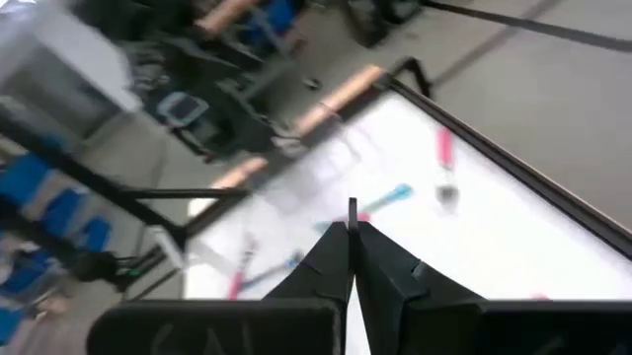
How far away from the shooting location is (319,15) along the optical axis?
14.286 ft

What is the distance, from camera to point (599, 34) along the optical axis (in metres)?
1.668

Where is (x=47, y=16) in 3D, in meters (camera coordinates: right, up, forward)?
(-3.514, 2.130, 4.126)

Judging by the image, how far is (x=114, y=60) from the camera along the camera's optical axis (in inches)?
181.64

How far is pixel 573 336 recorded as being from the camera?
3.5 centimetres

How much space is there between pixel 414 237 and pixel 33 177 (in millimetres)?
4149

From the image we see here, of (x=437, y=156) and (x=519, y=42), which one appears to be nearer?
(x=437, y=156)

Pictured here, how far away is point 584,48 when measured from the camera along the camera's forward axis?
5.460 feet

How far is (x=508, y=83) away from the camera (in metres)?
1.800

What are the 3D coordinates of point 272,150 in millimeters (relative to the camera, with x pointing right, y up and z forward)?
(-123, 79, 872)

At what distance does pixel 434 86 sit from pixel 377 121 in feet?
5.108

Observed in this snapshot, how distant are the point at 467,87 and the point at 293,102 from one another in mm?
1649

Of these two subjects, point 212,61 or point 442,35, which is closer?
point 212,61

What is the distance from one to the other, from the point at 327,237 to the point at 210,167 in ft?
10.608

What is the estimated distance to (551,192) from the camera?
17.88 inches

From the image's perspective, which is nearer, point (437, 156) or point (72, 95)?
point (437, 156)

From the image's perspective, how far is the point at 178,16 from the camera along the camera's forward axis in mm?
371

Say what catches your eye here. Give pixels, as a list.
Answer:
- handle [364,215]
